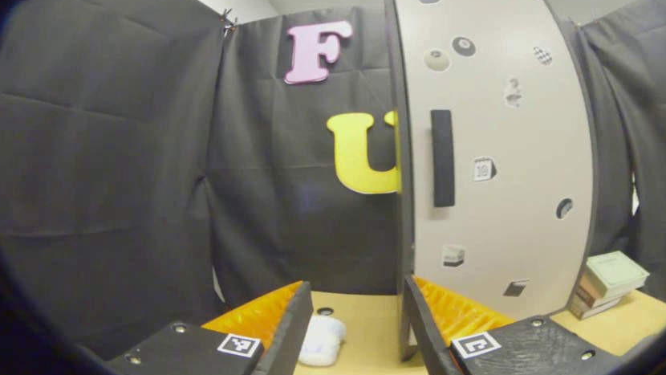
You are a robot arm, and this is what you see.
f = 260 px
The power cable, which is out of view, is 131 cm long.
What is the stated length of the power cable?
131 cm
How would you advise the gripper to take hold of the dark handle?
Grasp it from its two long sides.
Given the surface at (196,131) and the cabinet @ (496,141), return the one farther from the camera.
the surface at (196,131)
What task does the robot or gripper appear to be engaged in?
It appears to be approaching a light-coloured panel with a handle, possibly to open or close it.
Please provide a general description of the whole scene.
A gripper with orange finger pads and black-and-white markers faces a pale panel decorated with stickers and fitted with a black handle. Dark fabric hangs behind it, bearing a pink letter F and a yellow letter that resembles a U. A white object rests on the light yellow surface below, and a small stack of book-like items stands at the right.
